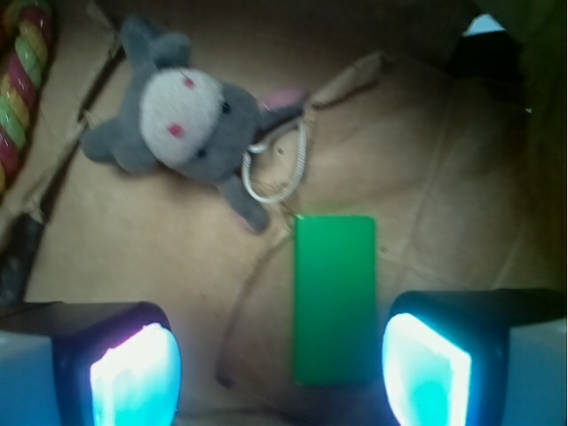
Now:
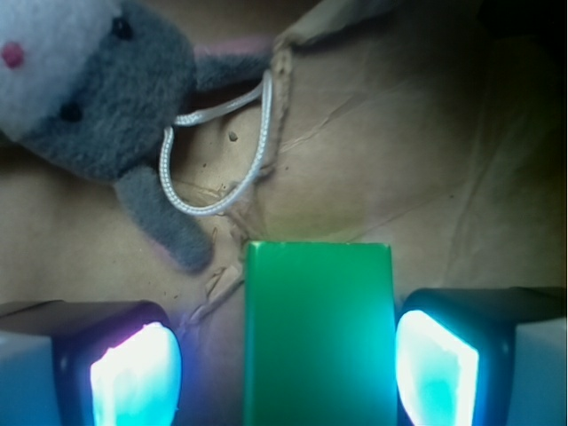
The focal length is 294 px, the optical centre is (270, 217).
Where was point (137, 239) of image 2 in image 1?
[225, 214]
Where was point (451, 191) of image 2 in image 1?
[415, 184]
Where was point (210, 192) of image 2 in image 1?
[268, 186]
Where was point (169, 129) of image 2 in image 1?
[246, 153]
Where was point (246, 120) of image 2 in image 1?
[288, 139]
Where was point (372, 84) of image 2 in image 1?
[367, 117]
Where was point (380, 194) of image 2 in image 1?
[369, 187]
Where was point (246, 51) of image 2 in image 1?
[288, 101]
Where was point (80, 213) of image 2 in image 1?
[190, 199]
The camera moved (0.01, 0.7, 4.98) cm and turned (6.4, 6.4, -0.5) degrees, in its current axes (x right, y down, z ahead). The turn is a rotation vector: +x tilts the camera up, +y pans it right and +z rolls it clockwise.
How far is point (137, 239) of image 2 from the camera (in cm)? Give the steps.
In image 1: (225, 214)
Lens distortion: small
Corrected for the turn = (225, 214) rotated by (-6.4, -6.4, 0.5) degrees = (190, 247)
Disparity in x = 190 - 137 = 53 px
Pixels from centre = 190 - 270 = -80 px
Depth = (focal length · move right - pixels from centre · move ahead) / disparity = (294 · 0.01 - (-80) · 4.98) / 53 = (2.94 - (-398.4)) / 53 = 401.34 / 53 = 7.6 cm
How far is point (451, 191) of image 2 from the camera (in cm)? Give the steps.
In image 1: (415, 184)
Lens distortion: too large to triangulate
Depth ≈ 6.9 cm
